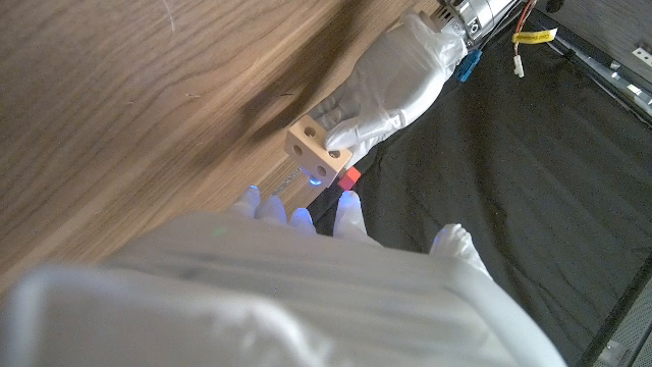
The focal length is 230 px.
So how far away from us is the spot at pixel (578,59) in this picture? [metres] About 0.831 metres
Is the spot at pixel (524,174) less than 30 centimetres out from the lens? No
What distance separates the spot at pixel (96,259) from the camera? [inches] About 9.2 inches
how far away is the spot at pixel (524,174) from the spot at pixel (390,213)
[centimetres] About 45.2 centimetres
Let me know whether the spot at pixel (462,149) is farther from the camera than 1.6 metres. No
